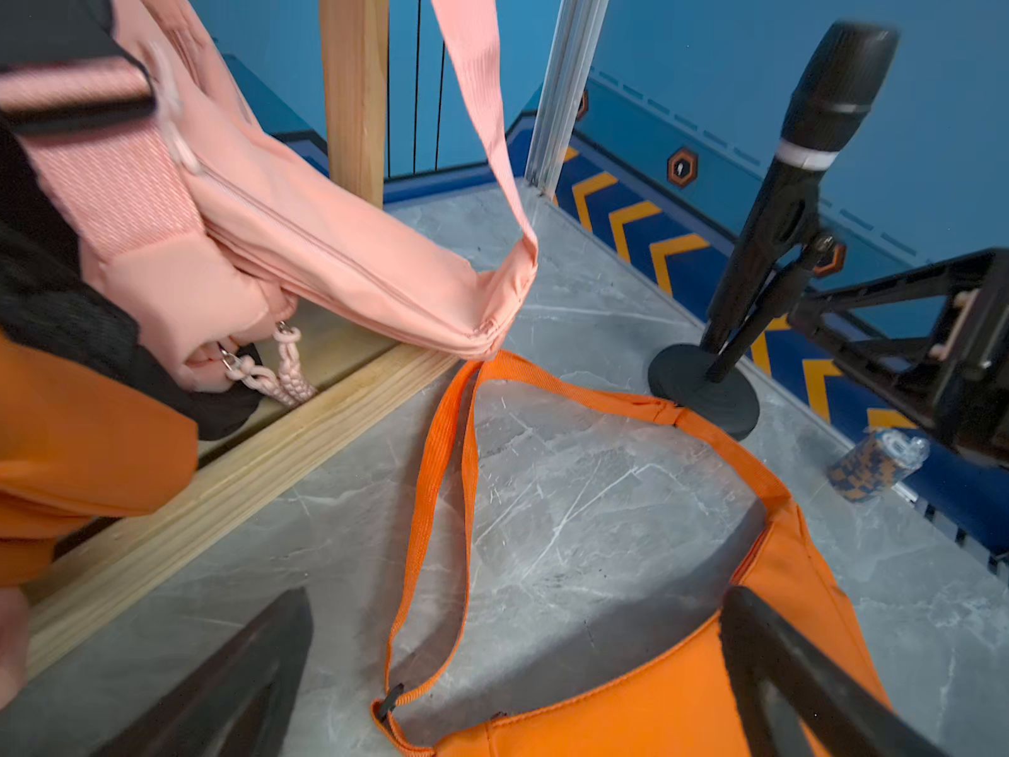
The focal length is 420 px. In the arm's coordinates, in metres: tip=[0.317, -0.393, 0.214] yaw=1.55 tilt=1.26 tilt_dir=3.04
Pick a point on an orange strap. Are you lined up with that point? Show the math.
Orange strap: pixel (509, 366)
Going straight down, the gripper lands at: (434, 731)
Gap right in the image ≈ 0.032 m
Gap up in the image ≈ 0.244 m
Image right, in the arm's axes = (cos(yaw), sin(yaw)) = (cos(1.55), sin(1.55)) = (0.021, 1.000)
Image up, in the arm's axes = (-sin(yaw), cos(yaw)) = (-1.000, 0.021)
Move = gap right × image right + gap up × image up = 0.032 × (0.021, 1.000) + 0.244 × (-1.000, 0.021) = (-0.243, 0.037) m
New position = tip + move = (0.317, -0.393) + (-0.243, 0.037) = (0.074, -0.356) m
Length of the move = √((-0.243)² + 0.037²) = 0.246 m
Lined up (within 0.02 m)? 0.246 ≥ 0.02, so no
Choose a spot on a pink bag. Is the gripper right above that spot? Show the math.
Pink bag: pixel (214, 229)
Going straight down, the gripper lands at: (434, 731)
Gap right in the image ≈ -0.137 m
Gap up in the image ≈ 0.149 m
Image right, in the arm's axes = (cos(yaw), sin(yaw)) = (cos(1.55), sin(1.55)) = (0.021, 1.000)
Image up, in the arm's axes = (-sin(yaw), cos(yaw)) = (-1.000, 0.021)
Move = gap right × image right + gap up × image up = -0.137 × (0.021, 1.000) + 0.149 × (-1.000, 0.021) = (-0.152, -0.134) m
New position = tip + move = (0.317, -0.393) + (-0.152, -0.134) = (0.165, -0.527) m
Length of the move = √((-0.152)² + (-0.134)²) = 0.203 m
Lined up (within 0.02 m)? 0.203 ≥ 0.02, so no
